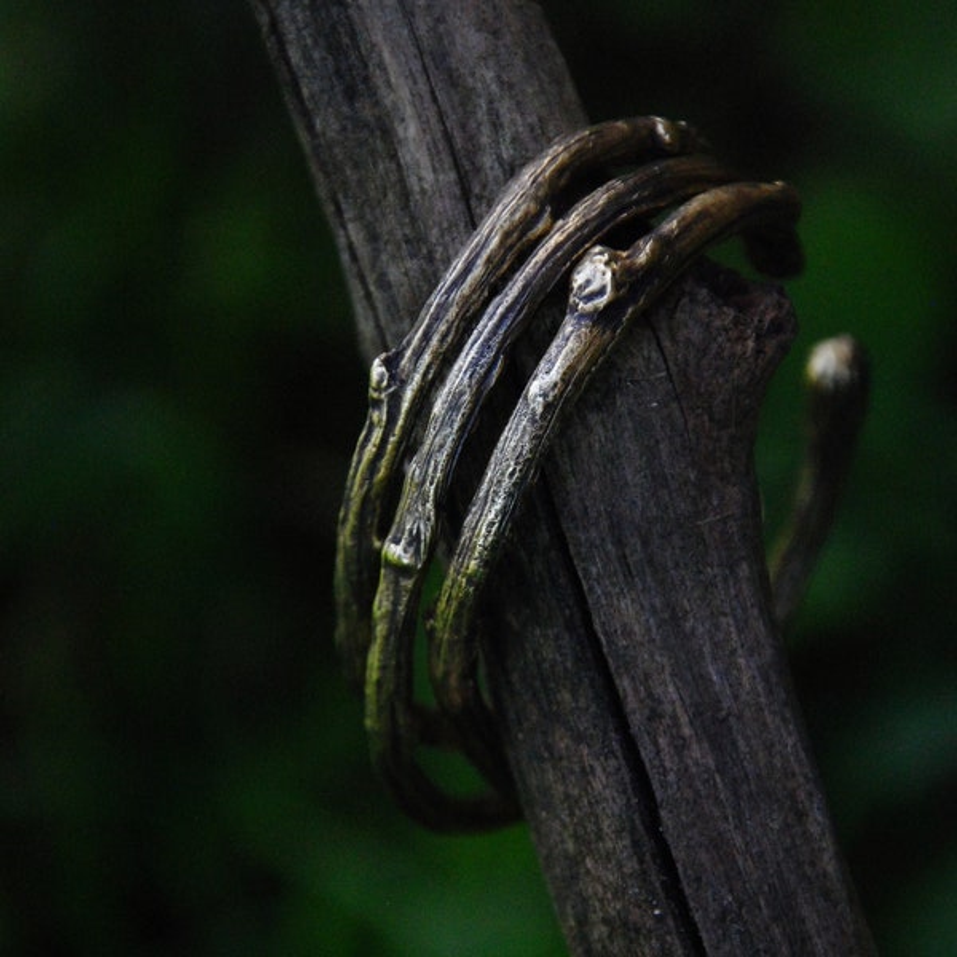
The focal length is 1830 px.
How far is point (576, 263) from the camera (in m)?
0.143
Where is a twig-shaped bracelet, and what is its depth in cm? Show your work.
Pixel: (528, 429)
Endpoints: (375, 764), (681, 128)
Apparent span = √((681 - 375)² + (764 - 128)²) = 706 px
Real span ≈ 5.6 cm
Distance from the camera = focal length × real span / apparent span = 1830 × 5.6 / 706 = 14.5 cm
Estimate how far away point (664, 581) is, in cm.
14.7
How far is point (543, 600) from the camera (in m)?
0.148
